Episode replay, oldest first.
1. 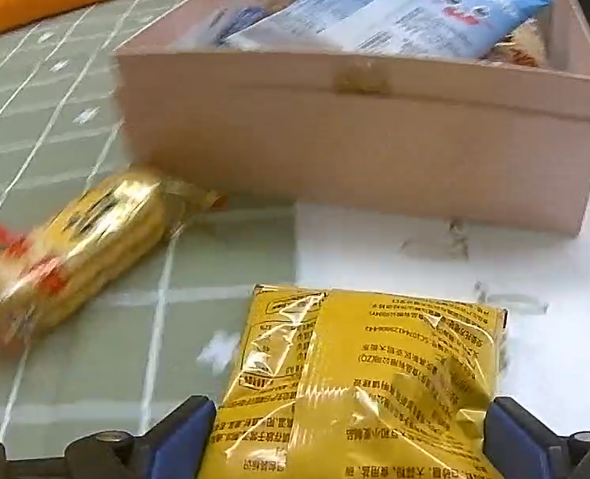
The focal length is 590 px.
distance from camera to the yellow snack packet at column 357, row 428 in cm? 11.5 cm, roughly.
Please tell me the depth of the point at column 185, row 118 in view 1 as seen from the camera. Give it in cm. Close to 24.3 cm.
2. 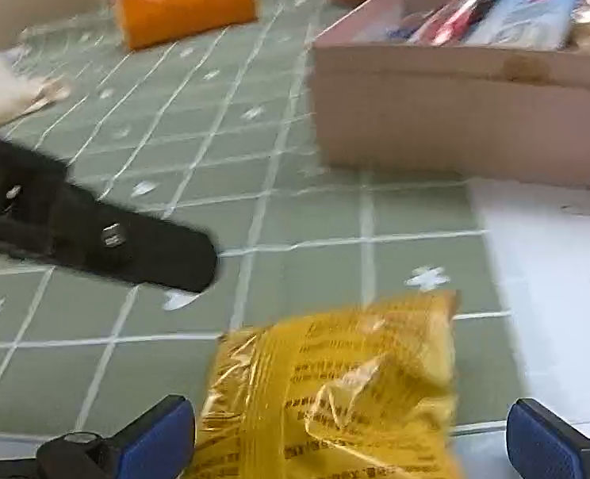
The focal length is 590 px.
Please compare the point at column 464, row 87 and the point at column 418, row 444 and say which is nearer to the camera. Closer: the point at column 418, row 444
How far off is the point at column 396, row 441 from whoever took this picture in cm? Estimated at 12.7 cm.
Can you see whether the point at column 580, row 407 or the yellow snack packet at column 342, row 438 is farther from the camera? That would be the point at column 580, row 407.
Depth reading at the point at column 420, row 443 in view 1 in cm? The camera is 11.1 cm from the point at column 420, row 443 in view 1.
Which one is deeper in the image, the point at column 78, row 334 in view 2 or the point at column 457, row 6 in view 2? the point at column 457, row 6 in view 2
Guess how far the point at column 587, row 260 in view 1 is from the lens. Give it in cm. Approximately 20.7 cm.
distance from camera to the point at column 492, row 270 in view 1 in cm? About 20.9 cm.
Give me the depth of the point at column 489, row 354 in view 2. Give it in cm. Around 18.6 cm.
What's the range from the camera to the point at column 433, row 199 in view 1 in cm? About 23.1 cm.
